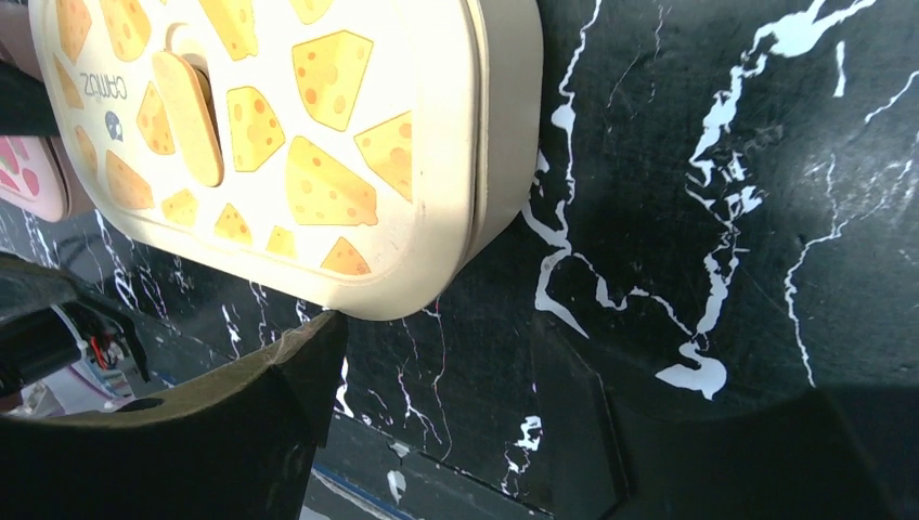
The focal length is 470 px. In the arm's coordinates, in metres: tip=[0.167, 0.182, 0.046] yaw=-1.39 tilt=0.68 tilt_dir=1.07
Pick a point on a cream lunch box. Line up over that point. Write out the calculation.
Cream lunch box: at (298, 134)
Where the gripper would land: (487, 276)
Error right in the image ~ -0.030 m
Error up in the image ~ 0.058 m
Image right, in the arm's axes = (cos(yaw), sin(yaw)) = (cos(-1.39), sin(-1.39)) = (0.180, -0.984)
Image up, in the arm's axes = (-sin(yaw), cos(yaw)) = (0.984, 0.180)
Move = error right * image right + error up * image up = -0.030 * (0.180, -0.984) + 0.058 * (0.984, 0.180) = (0.052, 0.040) m
New position = tip + move = (0.167, 0.182) + (0.052, 0.040) = (0.219, 0.222) m
Length of the move = sqrt(0.052**2 + 0.040**2) = 0.066 m
Lined up to begin with (within 0.02 m)? 0.066 >= 0.02, so no
